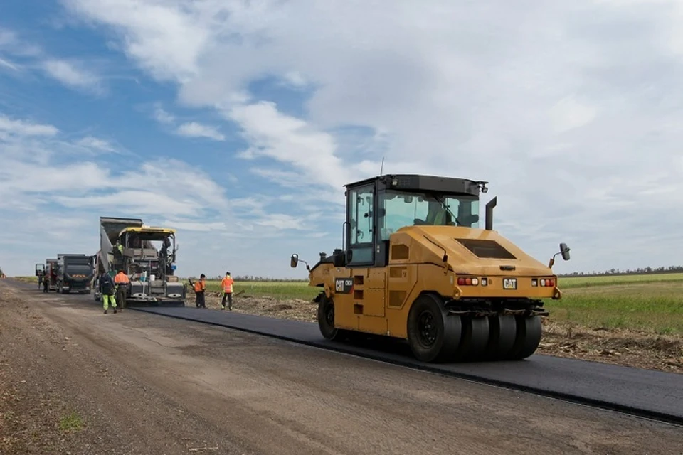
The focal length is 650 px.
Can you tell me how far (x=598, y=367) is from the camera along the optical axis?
9.02 m

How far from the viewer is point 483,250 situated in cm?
955

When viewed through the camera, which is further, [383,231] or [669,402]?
[383,231]

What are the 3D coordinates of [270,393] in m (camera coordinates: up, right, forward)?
(-1.81, -0.77, 7.07)

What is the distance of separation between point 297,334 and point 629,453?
915cm

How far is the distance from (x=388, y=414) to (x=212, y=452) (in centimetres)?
187

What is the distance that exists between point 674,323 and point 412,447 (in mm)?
13714

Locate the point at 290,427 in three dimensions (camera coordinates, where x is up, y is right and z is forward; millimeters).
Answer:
(-1721, -437, 5566)

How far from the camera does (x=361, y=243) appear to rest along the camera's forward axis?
11.2 metres

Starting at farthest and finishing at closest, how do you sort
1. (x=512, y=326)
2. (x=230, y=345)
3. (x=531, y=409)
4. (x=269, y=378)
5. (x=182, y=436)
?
(x=230, y=345), (x=512, y=326), (x=269, y=378), (x=531, y=409), (x=182, y=436)

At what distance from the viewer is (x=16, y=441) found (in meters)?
5.11

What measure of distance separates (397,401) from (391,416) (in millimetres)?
710

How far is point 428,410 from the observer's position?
6234 mm

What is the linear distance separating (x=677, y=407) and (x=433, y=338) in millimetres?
3617

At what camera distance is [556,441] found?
5.12m

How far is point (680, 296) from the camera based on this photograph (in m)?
31.2

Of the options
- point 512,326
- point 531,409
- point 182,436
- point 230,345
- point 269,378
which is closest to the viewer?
point 182,436

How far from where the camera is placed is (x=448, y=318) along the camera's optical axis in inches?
357

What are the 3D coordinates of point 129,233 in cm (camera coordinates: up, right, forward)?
(-24, -845, 2577)

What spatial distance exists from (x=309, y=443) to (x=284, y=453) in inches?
13.2

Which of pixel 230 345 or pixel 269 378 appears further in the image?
pixel 230 345

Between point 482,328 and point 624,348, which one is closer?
point 482,328

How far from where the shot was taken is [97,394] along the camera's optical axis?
7.07m
